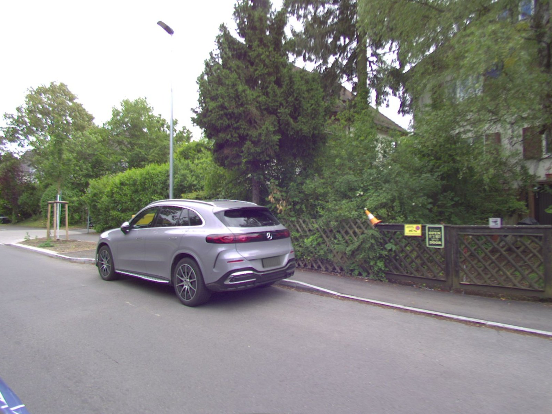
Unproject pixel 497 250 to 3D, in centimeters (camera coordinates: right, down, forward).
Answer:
(359, 68, 574)

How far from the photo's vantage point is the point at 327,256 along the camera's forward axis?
24.4ft

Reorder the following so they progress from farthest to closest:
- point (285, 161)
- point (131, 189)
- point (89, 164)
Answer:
point (89, 164), point (131, 189), point (285, 161)

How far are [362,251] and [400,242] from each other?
76cm

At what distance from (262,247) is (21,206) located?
3827 cm

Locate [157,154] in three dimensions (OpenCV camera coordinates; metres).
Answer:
(-11.02, -4.70, 31.52)

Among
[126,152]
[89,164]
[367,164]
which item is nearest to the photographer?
[367,164]

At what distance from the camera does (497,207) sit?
444 inches

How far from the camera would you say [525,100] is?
5965mm

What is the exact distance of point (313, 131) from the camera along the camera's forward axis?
8.33 metres

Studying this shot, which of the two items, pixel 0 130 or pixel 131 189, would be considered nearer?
pixel 131 189

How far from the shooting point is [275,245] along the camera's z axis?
17.6 ft

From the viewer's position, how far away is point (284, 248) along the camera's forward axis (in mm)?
5551

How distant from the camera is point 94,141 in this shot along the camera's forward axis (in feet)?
103

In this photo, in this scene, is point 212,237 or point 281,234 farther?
point 281,234

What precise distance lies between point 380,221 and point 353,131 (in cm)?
315

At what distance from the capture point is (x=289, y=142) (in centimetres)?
973

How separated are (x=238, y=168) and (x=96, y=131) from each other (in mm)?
28611

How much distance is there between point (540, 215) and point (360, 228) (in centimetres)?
1107

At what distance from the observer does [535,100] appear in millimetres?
6040

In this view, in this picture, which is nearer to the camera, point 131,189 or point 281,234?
point 281,234

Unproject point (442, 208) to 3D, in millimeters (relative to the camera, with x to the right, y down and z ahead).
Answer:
(4753, 30, 10048)

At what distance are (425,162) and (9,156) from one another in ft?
129
